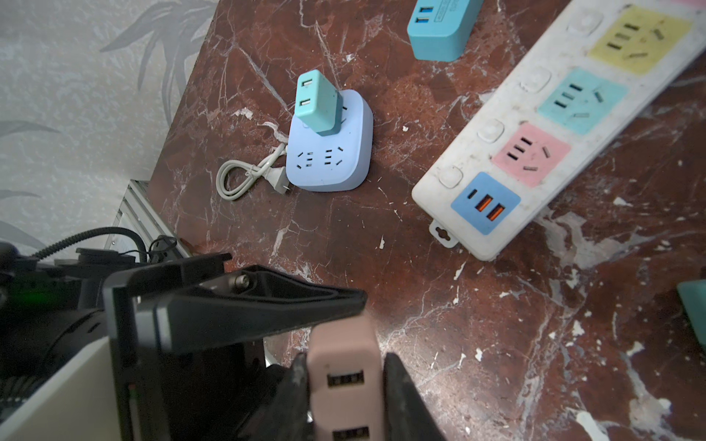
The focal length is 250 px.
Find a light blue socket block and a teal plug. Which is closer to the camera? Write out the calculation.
Light blue socket block: at (327, 161), depth ≈ 26.5 cm
Teal plug: at (320, 101), depth ≈ 22.8 cm
Comparison: 22.8 < 26.5
Answer: teal plug
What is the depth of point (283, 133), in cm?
34.8
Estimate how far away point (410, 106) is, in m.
0.260
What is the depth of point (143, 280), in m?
0.107
